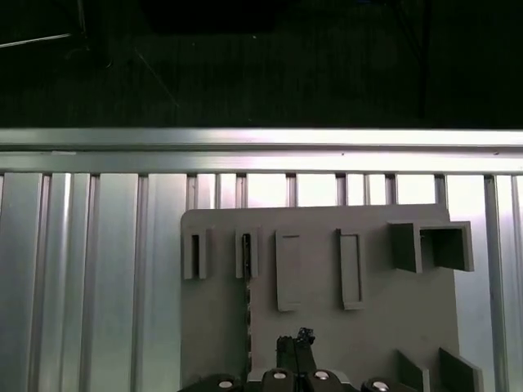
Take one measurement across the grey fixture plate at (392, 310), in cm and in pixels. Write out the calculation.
Real span ≈ 20.8 cm
Edges: (182, 297), (455, 297)
Span in the image = 455 − 182 = 273 px
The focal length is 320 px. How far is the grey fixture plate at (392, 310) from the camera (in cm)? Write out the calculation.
Distance from the camera = focal length × real span ÷ span in the image = 320 × 20.8 ÷ 273 = 24.4 cm
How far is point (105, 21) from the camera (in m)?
1.11
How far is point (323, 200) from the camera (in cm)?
25.5
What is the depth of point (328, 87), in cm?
107.9
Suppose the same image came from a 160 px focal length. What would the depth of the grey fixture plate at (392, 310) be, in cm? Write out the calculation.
Distance from the camera = focal length × real span ÷ span in the image = 160 × 20.8 ÷ 273 = 12.2 cm
